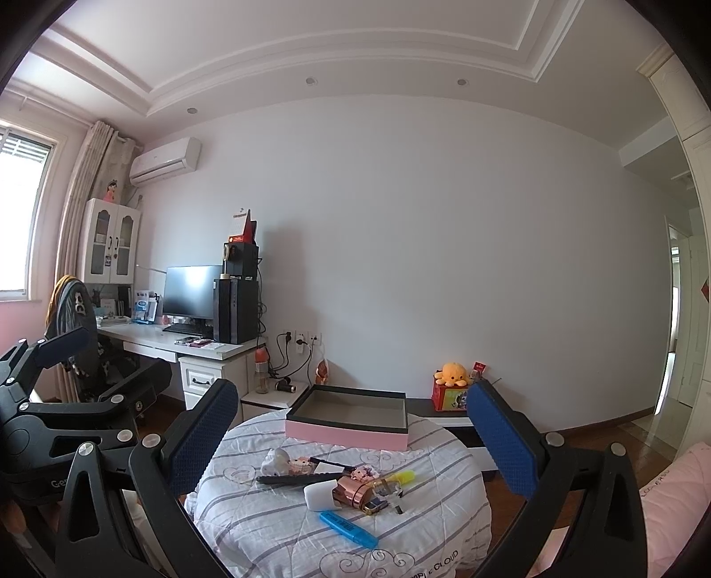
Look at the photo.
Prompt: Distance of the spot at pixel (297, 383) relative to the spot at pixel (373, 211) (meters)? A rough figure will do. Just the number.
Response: 1.21

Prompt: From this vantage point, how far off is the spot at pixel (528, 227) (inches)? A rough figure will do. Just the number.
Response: 61

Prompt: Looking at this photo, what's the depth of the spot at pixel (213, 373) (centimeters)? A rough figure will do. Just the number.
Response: 124

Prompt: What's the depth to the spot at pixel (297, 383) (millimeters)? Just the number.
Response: 1706

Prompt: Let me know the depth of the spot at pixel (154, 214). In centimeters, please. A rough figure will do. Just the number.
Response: 192

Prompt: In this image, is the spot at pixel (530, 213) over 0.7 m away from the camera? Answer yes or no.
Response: yes

